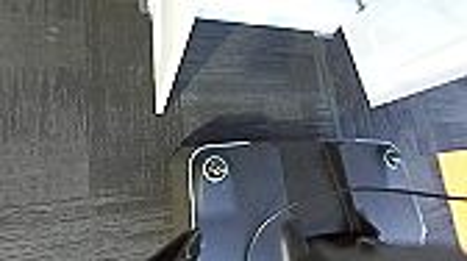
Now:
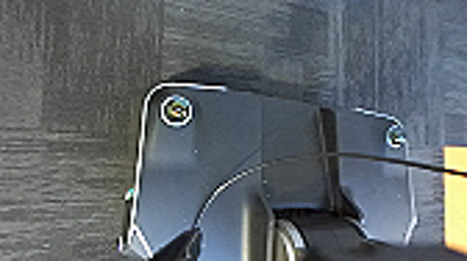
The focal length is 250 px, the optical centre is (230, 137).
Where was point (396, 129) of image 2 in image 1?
[391, 151]
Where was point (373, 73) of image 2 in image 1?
[361, 99]
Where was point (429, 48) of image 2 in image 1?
hidden
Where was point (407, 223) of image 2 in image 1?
[419, 233]
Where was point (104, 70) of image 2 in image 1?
[136, 136]
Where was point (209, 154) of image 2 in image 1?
[246, 200]
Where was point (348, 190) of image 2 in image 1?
[363, 211]
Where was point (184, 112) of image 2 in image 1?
[221, 169]
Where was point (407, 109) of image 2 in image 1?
[396, 125]
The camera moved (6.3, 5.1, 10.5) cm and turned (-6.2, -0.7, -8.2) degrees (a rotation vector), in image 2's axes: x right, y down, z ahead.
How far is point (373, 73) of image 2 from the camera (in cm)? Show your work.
In image 1: (361, 99)
Lens distortion: small
Without the rotation = (361, 99) rotated by (6.2, 0.7, 8.2) degrees = (374, 91)
Shift in y = 91 - 73 = 18 px
Pixels from centre = 91 - 137 = -46 px
Depth = (focal length * move down - pixels from centre * move ahead) / shift = (250 * 5.1 - (-46) * 10.5) / 18 = (1275 - (-483)) / 18 = 1758 / 18 = 97.7 cm
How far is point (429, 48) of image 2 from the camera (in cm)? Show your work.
In image 1: hidden, so can't triangulate
Depth by eye ~ 112.2 cm
